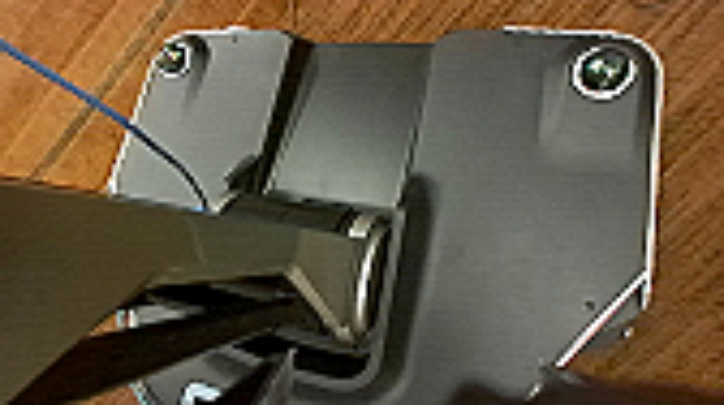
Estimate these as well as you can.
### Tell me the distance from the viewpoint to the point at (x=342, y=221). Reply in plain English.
The depth is 34.7 centimetres.

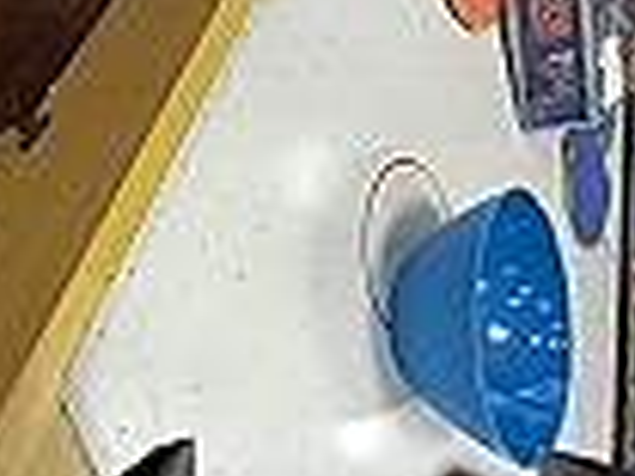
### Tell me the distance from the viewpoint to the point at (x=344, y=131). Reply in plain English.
The depth is 31.9 centimetres.

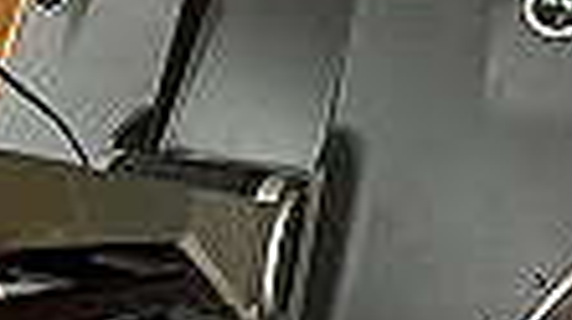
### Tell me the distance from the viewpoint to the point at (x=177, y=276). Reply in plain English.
The depth is 28.3 centimetres.

